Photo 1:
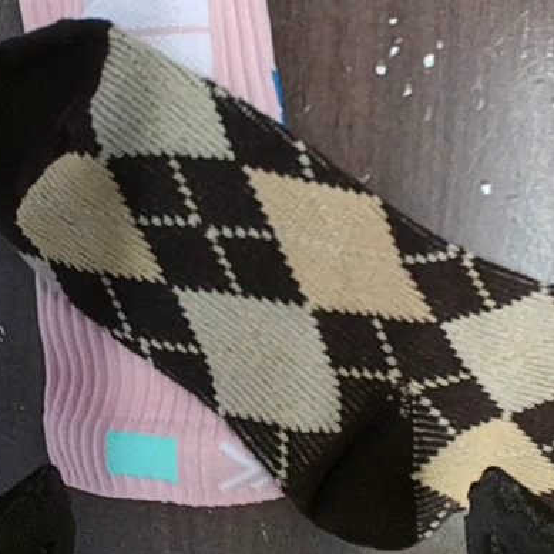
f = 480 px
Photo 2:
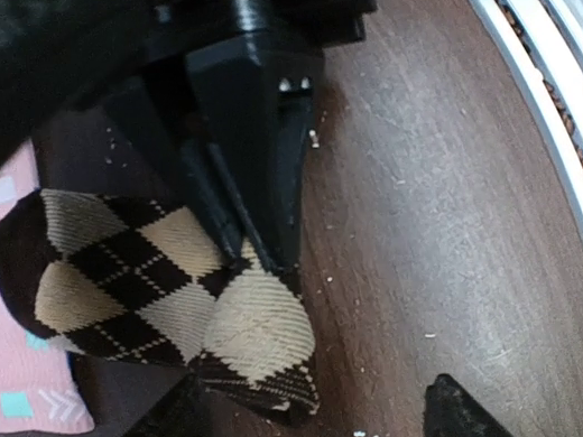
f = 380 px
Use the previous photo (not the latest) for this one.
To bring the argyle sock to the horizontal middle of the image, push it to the left.
